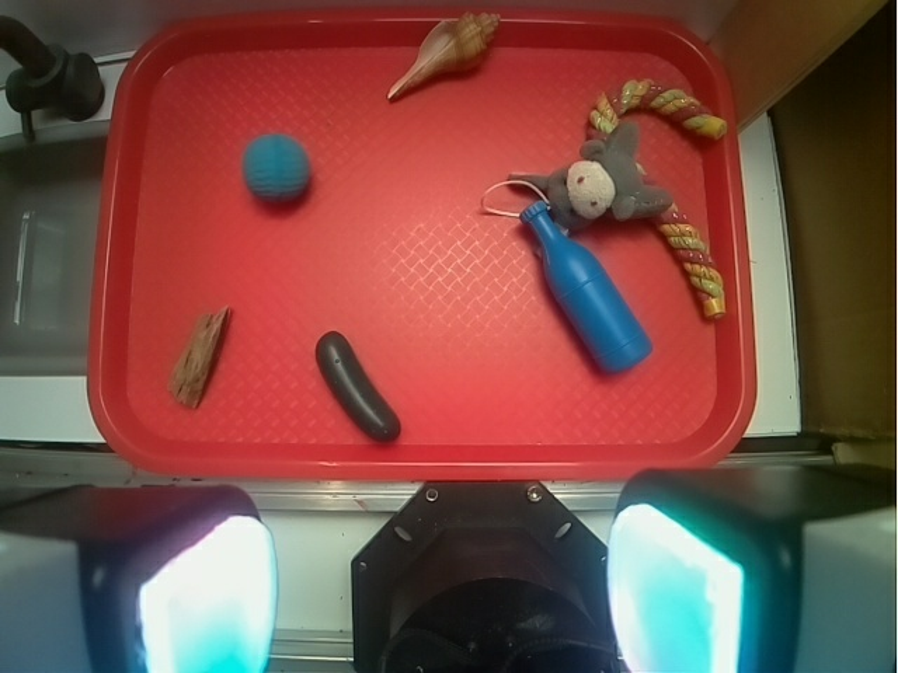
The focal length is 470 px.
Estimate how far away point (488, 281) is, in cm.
28.5
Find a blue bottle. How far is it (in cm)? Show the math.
Location: (581, 286)
Opposite edges: (530, 208), (632, 365)
Apparent size = √((632 − 530)² + (365 − 208)²) = 187 px
Physical size ≈ 10.8 cm
Distance from the camera = focal length × physical size ÷ apparent size = 470 × 10.8 ÷ 187 = 27.1 cm
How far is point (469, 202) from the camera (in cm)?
28.9
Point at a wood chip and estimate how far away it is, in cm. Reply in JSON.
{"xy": [198, 361], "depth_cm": 27.4}
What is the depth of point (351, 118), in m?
0.294
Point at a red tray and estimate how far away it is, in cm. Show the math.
Location: (387, 258)
Opposite edges: (98, 244), (745, 244)
Apparent size = 745 − 98 = 647 px
Physical size ≈ 39.6 cm
Distance from the camera = focal length × physical size ÷ apparent size = 470 × 39.6 ÷ 647 = 28.8 cm
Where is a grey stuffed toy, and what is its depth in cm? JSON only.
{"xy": [599, 182], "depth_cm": 25.6}
